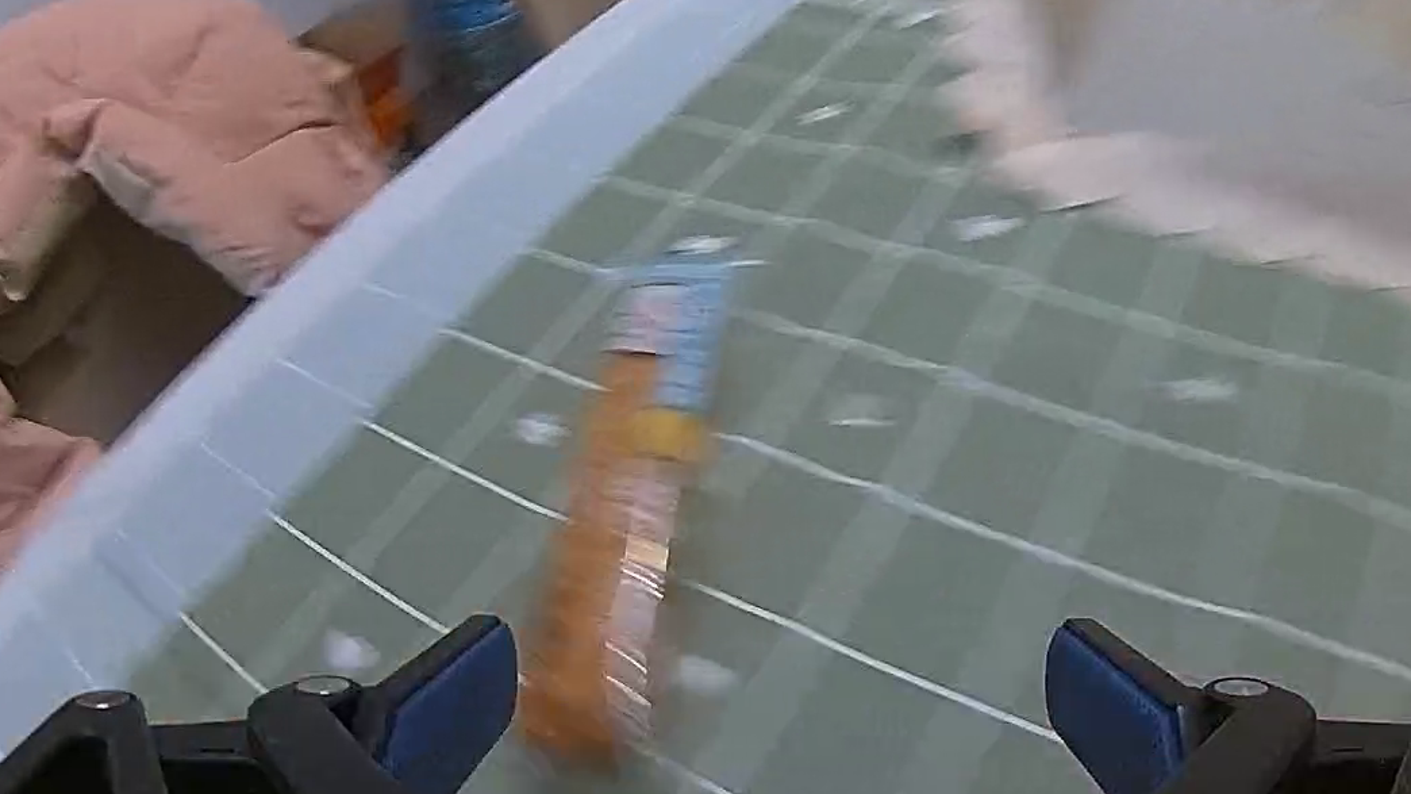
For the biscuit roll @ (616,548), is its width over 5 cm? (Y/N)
N.
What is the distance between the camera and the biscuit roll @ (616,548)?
That's 25.5 cm.
